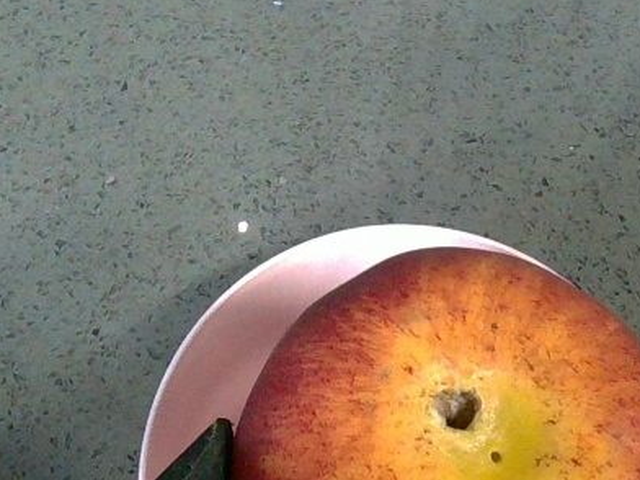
Operator: Which one is closer up, point (444,332) or point (371,66)?
Robot: Looking at point (444,332) and point (371,66), the camera sits closer to point (444,332).
Operator: I want to know how far point (40,128) is from the camera.
Robot: The z-distance from the camera to point (40,128) is 10.0in.
Operator: Seen from the camera, which is farther off, point (639,438) or point (110,118)?
Robot: Of point (639,438) and point (110,118), the one with the larger depth is point (110,118).
